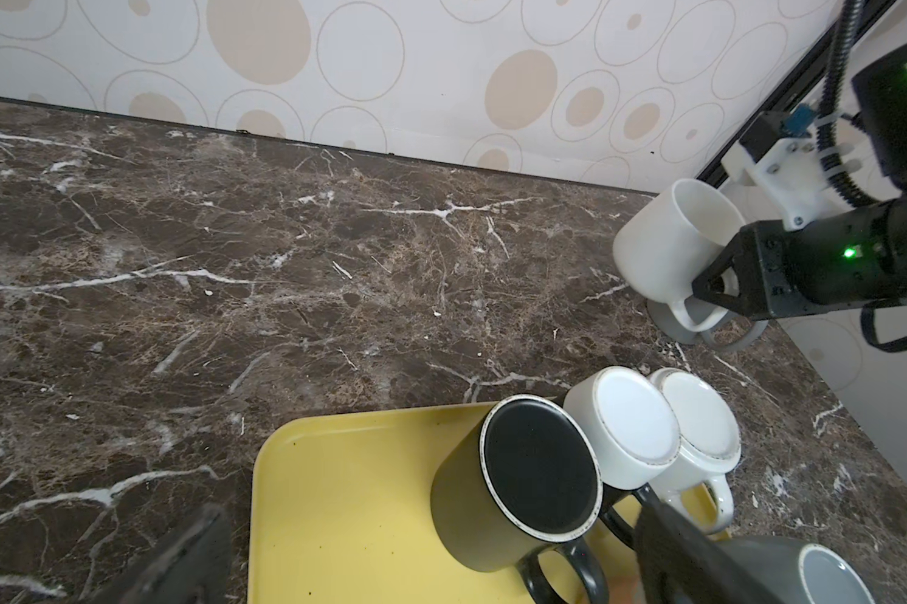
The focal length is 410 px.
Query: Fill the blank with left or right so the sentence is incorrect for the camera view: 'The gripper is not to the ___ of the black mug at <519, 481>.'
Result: Left
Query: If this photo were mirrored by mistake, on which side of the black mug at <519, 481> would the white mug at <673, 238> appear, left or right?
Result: Left
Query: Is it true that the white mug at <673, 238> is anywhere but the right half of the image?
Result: No
